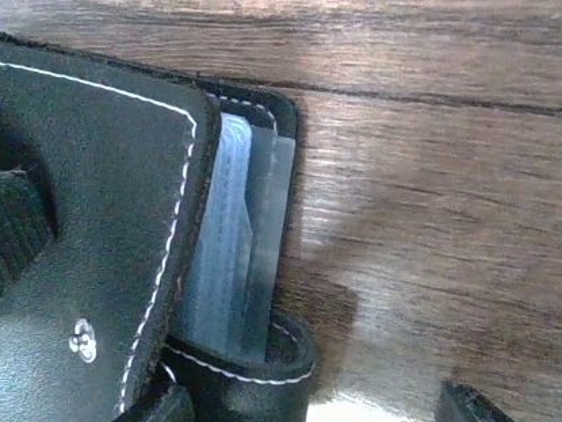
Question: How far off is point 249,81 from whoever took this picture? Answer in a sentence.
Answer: From the lens, point 249,81 is about 3.8 inches away.

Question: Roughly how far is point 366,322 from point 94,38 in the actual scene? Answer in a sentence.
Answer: The estimated distance from point 94,38 to point 366,322 is 3.1 inches.

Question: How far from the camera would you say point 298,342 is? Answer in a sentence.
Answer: The depth of point 298,342 is 3.9 inches.

